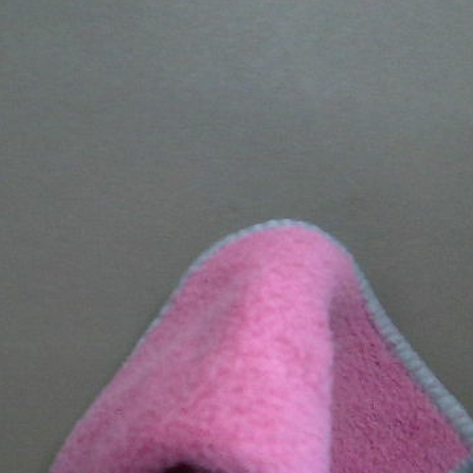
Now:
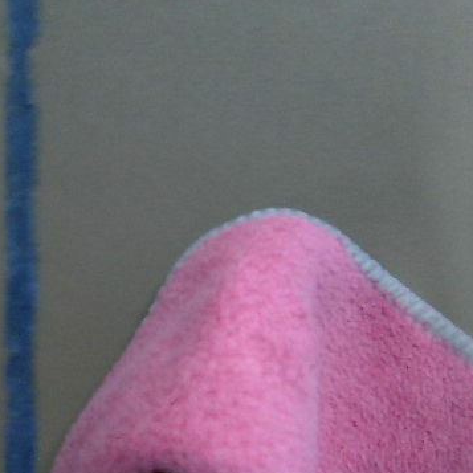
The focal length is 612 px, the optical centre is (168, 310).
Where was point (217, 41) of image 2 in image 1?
out of view
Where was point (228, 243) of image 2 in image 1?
moved
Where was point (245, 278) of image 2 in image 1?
moved
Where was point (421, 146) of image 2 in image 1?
out of view
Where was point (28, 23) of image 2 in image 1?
out of view
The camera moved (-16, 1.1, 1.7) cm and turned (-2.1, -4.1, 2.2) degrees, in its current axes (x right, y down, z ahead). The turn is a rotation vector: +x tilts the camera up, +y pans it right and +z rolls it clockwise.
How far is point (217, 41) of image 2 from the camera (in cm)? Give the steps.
In image 1: out of view, so can't triangulate
Estimated depth ≈ 16.7 cm
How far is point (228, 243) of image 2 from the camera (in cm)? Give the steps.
In image 1: it moved, so can't triangulate
Estimated depth ≈ 16.7 cm
